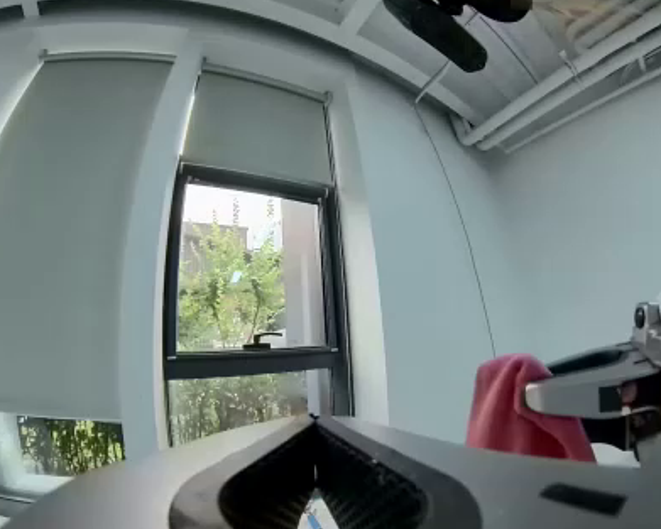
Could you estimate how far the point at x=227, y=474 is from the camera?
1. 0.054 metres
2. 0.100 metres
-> 1. 0.054 metres
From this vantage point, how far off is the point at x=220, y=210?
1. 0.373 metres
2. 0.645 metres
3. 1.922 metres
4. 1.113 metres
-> 4. 1.113 metres
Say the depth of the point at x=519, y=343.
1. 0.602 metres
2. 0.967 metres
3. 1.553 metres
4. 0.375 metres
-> 3. 1.553 metres
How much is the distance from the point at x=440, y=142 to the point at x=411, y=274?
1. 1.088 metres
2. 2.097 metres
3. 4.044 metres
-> 1. 1.088 metres
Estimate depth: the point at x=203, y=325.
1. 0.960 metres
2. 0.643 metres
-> 1. 0.960 metres
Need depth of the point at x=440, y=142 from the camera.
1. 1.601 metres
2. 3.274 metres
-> 1. 1.601 metres
